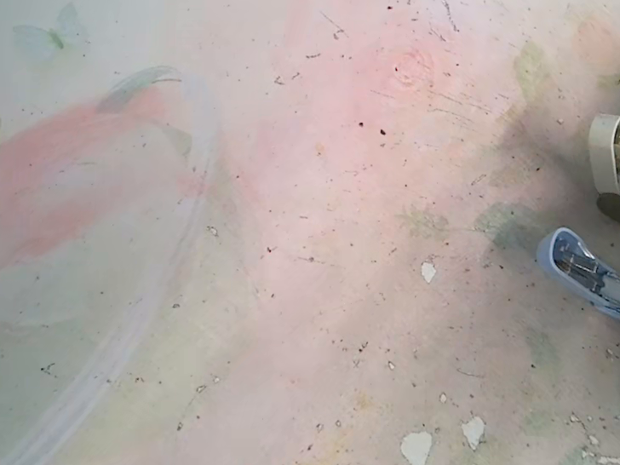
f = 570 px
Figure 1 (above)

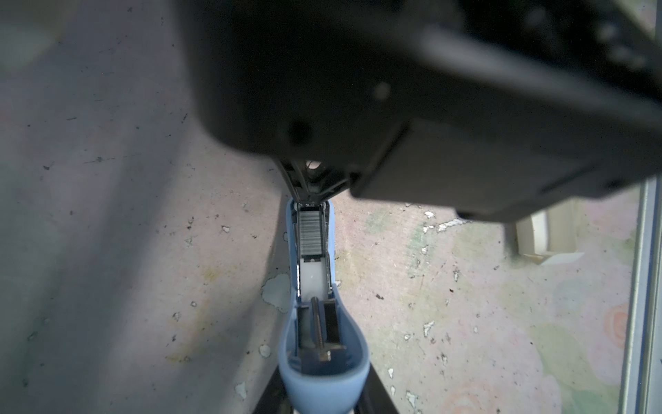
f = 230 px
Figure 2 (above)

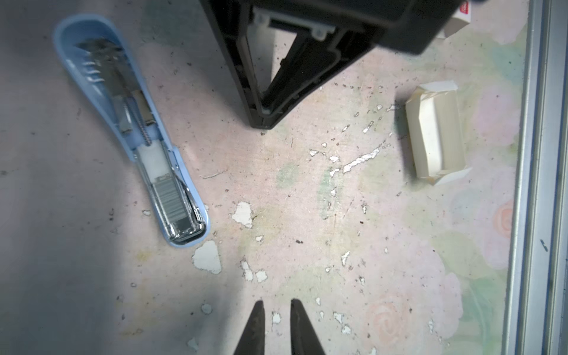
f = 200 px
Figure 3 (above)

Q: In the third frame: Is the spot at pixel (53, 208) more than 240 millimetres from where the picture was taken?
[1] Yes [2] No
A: 2
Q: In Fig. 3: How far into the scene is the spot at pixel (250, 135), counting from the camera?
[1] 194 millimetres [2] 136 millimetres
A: 2
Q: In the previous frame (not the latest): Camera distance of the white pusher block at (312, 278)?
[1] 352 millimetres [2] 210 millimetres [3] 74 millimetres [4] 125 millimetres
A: 4
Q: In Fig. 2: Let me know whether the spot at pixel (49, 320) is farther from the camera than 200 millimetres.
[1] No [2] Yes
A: 1
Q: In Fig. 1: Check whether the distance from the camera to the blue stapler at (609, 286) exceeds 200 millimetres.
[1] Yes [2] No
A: 1
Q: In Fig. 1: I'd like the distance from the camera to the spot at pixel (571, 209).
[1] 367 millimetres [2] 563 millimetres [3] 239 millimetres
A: 1
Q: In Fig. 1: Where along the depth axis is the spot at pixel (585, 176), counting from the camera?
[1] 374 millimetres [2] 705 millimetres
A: 1
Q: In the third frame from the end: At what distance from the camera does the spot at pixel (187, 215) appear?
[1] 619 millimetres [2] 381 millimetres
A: 2
